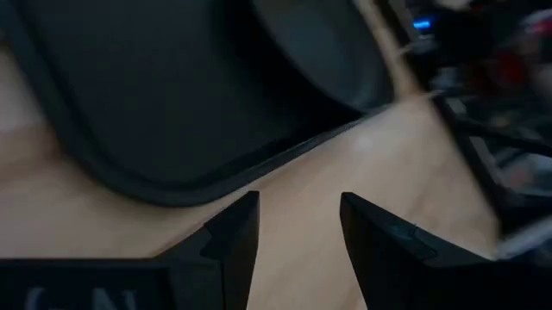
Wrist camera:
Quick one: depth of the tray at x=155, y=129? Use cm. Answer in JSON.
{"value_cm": 18.6}
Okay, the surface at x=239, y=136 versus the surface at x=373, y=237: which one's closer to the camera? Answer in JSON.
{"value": "surface at x=373, y=237"}
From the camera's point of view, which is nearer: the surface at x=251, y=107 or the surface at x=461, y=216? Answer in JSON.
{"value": "surface at x=251, y=107"}
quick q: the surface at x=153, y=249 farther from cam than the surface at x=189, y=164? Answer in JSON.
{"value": false}
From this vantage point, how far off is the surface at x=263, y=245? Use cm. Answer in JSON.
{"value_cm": 21.0}
